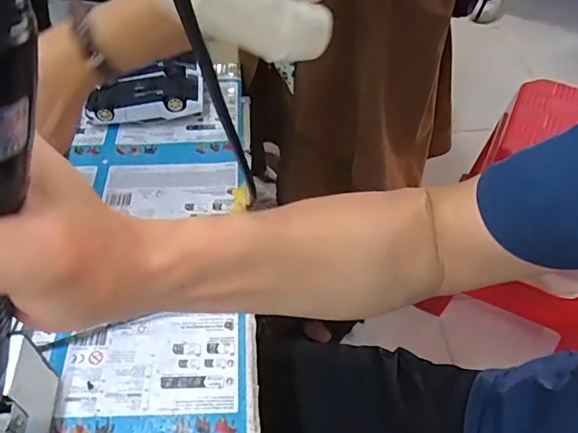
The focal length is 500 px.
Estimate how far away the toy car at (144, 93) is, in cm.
57.1
